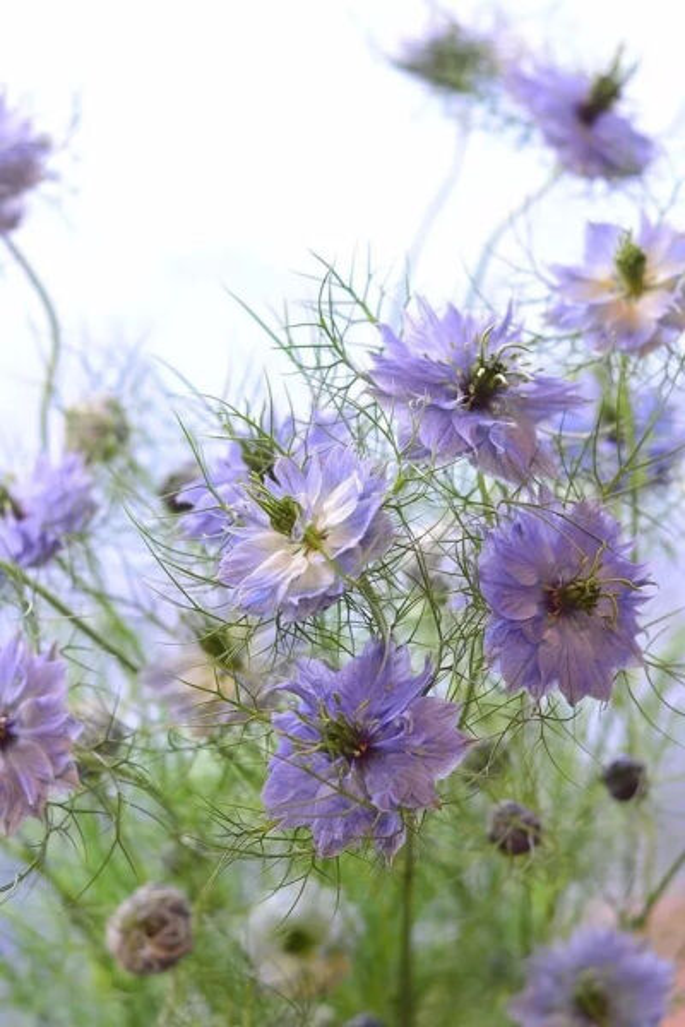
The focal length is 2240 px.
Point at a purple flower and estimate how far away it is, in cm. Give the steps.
Pixel: (360, 750)
Edges: (314, 842), (427, 663)
Size in pixels = √((427 - 314)² + (842 - 663)²) = 212 px
Real size ≈ 3.9 cm
Depth = focal length · real size / size in pixels = 2240 · 3.9 / 212 = 41.2 cm
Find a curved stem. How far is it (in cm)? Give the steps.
Pixel: (502, 233)
Edges: (466, 305), (555, 170)
Size in pixels = √((555 - 466)² + (305 - 170)²) = 162 px
Real size ≈ 4.0 cm
Depth = focal length · real size / size in pixels = 2240 · 4.0 / 162 = 55.3 cm
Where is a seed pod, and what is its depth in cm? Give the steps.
Pixel: (151, 930)
Edges: (124, 967), (177, 889)
Size in pixels = √((177 - 124)² + (967 - 889)²) = 94 px
Real size ≈ 2.0 cm
Depth = focal length · real size / size in pixels = 2240 · 2.0 / 94 = 47.7 cm
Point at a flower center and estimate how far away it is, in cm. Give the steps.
Pixel: (631, 266)
Edges: (625, 233), (636, 296)
Size in pixels = √((636 - 625)² + (296 - 233)²) = 64 px
Real size ≈ 1.4 cm
Depth = focal length · real size / size in pixels = 2240 · 1.4 / 64 = 49.0 cm
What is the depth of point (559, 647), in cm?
41.1
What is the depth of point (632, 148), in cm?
56.4
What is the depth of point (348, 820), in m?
0.407
